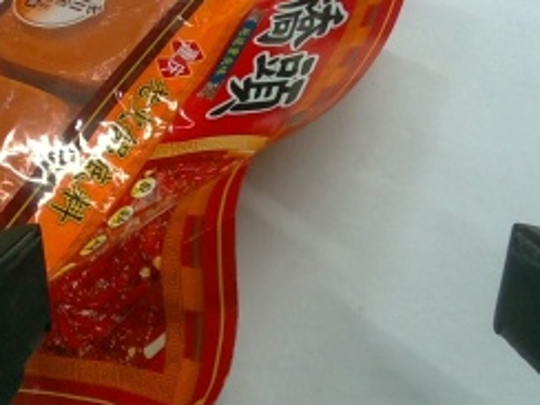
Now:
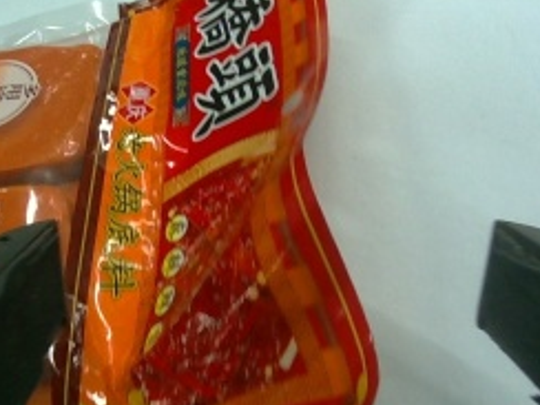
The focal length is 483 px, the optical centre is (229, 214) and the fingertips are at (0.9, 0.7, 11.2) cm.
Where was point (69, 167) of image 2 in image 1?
[86, 90]
